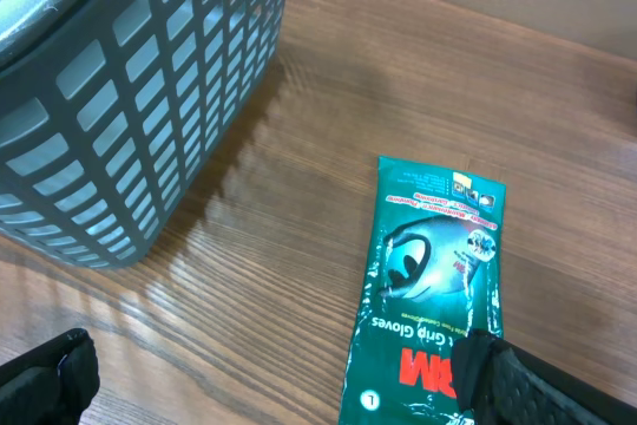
Query: Which way across the photo must the teal packet be dragged so that it reaches the basket at (x=76, y=102)? Answer right or left.
Result: left
Query: Moving the basket at (x=76, y=102) toward the teal packet: up or down, as seen in the picture?
Result: down
Query: The basket at (x=76, y=102) is fixed. To meet it, should the teal packet go farther from the camera or closer to the camera? Reply with one of those two words.
Result: closer
